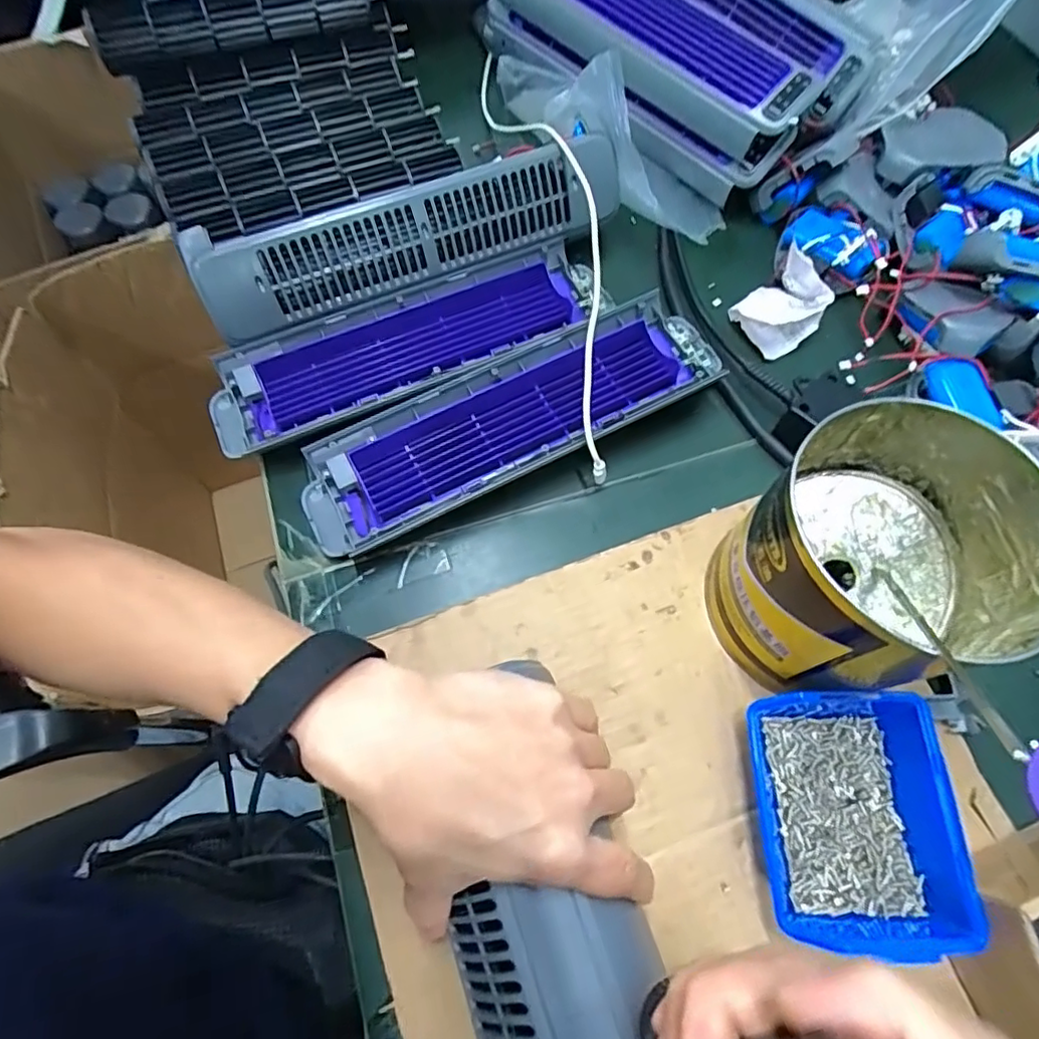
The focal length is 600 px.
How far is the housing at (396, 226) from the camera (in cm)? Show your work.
Opposite edges: (197, 290), (618, 190)
Physical size: about 30.9 cm
Size in pixels = sqrt((618 - 197)^2 + (290 - 190)^2) = 433 px
Distance from the camera = focal length * physical size / size in pixels = 600 * 30.9 / 433 = 42.8 cm
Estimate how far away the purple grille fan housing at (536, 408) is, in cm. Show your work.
Opposite edges: (306, 515), (697, 333)
Physical size: about 29.0 cm
Size in pixels = sqrt((697 - 306)^2 + (515 - 333)^2) = 431 px
Distance from the camera = focal length * physical size / size in pixels = 600 * 29.0 / 431 = 40.4 cm
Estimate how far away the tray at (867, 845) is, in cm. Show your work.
Opposite edges: (883, 691), (883, 962)
Physical size: about 13.5 cm
Size in pixels = 962 - 691 = 271 px
Distance from the camera = focal length * physical size / size in pixels = 600 * 13.5 / 271 = 29.9 cm
